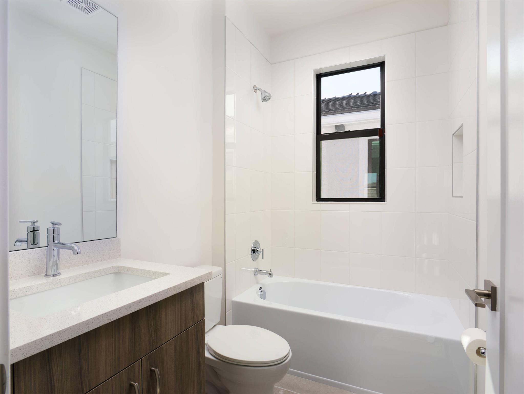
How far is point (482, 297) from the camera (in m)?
0.707
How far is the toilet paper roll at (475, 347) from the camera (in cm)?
112.5
